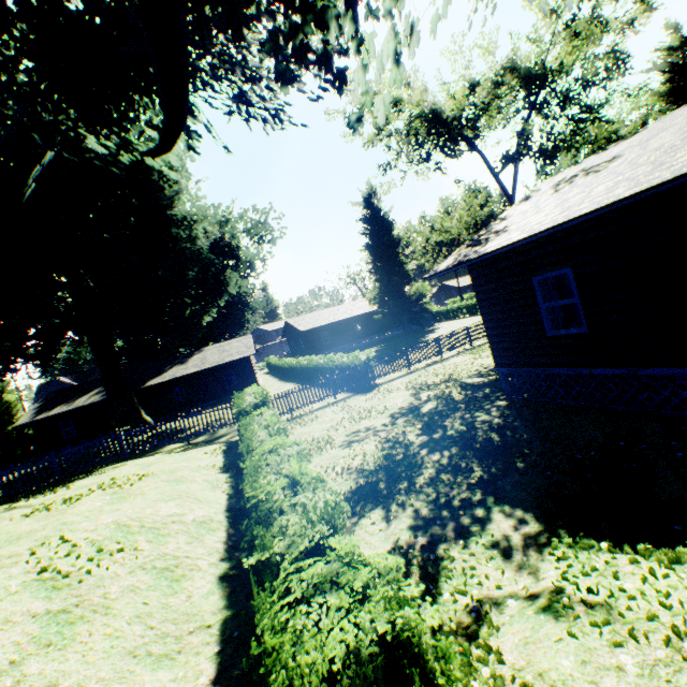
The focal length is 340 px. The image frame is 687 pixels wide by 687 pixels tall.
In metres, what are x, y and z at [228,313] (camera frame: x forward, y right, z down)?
(52.66, -17.69, -4.53)

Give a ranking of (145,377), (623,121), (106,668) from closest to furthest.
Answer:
(106,668) < (145,377) < (623,121)

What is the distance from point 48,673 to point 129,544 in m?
2.34

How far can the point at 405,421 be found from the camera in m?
11.7

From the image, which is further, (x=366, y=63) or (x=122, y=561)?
(x=366, y=63)

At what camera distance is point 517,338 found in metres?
9.91

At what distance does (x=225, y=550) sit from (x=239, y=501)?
217 centimetres

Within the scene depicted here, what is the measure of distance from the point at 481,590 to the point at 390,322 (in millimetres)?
39948

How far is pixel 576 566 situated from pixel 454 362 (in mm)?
14969

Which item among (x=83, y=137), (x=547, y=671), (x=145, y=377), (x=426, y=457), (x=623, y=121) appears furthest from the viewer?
(x=623, y=121)

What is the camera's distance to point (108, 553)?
6074 mm

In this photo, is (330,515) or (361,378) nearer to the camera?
(330,515)

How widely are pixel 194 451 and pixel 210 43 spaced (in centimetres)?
1359

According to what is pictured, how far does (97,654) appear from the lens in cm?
441

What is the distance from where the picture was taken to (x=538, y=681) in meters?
2.87

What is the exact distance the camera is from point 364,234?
45.4 metres

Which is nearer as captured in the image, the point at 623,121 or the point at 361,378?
the point at 361,378

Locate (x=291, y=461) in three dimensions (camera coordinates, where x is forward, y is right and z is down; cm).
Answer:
(552, -84, 189)

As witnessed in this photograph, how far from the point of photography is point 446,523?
5.93 meters

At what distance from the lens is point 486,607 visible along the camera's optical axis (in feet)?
13.7

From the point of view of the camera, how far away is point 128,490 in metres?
9.09

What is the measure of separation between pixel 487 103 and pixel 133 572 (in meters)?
31.0

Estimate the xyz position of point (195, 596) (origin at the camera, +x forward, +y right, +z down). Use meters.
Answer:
(5.66, -2.43, 4.16)
